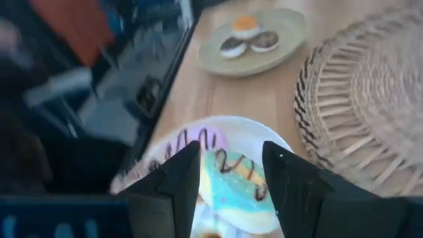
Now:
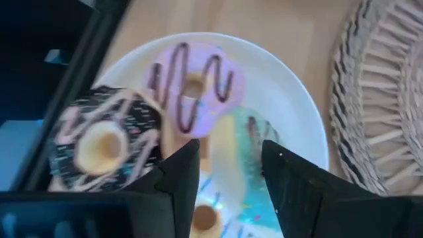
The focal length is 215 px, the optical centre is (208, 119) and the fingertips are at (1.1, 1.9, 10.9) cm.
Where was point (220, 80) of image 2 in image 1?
[208, 141]
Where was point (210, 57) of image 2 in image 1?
[200, 131]
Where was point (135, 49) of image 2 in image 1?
[160, 141]
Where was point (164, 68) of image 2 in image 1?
[174, 147]
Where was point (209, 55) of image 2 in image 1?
[200, 130]
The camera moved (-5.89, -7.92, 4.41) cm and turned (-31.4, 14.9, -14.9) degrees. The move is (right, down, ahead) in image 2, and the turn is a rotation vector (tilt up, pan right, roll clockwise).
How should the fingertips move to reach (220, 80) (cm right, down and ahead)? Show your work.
In image 1: (208, 141)
Lens distortion: small
Corrected for the turn = (208, 141) rotated by (31.4, -14.9, 14.9) degrees = (158, 6)
Parallax in y = 6 - 80 = -74 px
Pixels from centre = 6 - 119 = -113 px
Depth = (focal length · move down - pixels from centre · move ahead) / parallax = (215 · (-7.92) - (-113) · 4.41) / (-74) = (-1702.8 - (-498.33)) / (-74) = -1204.47 / (-74) = 16.3 cm
Right of the camera = (x - centre x) · depth / focal length = (220 - 208) · 16.3 / 215 = 0.9 cm
Down from the camera = (y - centre y) · depth / focal length = (80 - 119) · 16.3 / 215 = -3.0 cm
Offset = (right, down, depth) - fingertips = (0.9, -3.0, 16.3) - (1.1, 1.9, 10.9) = (-0.2, -4.9, 5.4) cm
Between the fingers? no
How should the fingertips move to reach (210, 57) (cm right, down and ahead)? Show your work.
In image 1: (200, 131)
Lens distortion: small
Corrected for the turn = (200, 131) rotated by (31.4, -14.9, 14.9) degrees = (150, -10)
Parallax in y = -10 - 57 = -67 px
Pixels from centre = -10 - 119 = -129 px
Depth = (focal length · move down - pixels from centre · move ahead) / parallax = (215 · (-7.92) - (-129) · 4.41) / (-67) = (-1702.8 - (-568.89)) / (-67) = -1133.91 / (-67) = 16.9 cm
Right of the camera = (x - centre x) · depth / focal length = (210 - 208) · 16.9 / 215 = 0.2 cm
Down from the camera = (y - centre y) · depth / focal length = (57 - 119) · 16.9 / 215 = -4.9 cm
Offset = (right, down, depth) - fingertips = (0.2, -4.9, 16.9) - (1.1, 1.9, 10.9) = (-0.9, -6.8, 6.0) cm
Between the fingers? no
